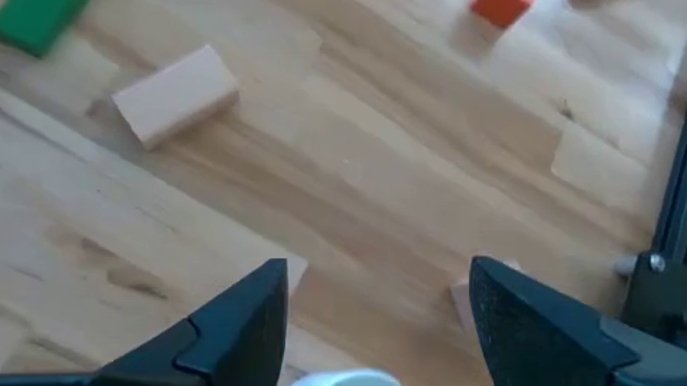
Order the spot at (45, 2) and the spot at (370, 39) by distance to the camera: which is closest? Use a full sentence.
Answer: Weighing the spot at (45, 2) against the spot at (370, 39) for camera distance, the nearer is the spot at (45, 2).
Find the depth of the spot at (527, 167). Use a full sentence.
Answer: The spot at (527, 167) lies at roughly 31.5 cm from the camera.
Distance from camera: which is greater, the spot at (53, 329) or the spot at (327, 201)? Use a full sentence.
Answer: Between the spot at (327, 201) and the spot at (53, 329), the one that lies farther from the camera is the spot at (327, 201).
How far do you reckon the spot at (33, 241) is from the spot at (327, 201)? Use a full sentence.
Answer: As the crow flies, the spot at (33, 241) to the spot at (327, 201) is 15.4 cm.
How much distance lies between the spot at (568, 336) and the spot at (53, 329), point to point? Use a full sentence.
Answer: The spot at (568, 336) and the spot at (53, 329) are 23.8 cm apart.
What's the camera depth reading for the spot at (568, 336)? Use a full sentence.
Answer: The camera is separated from the spot at (568, 336) by 6.8 cm.
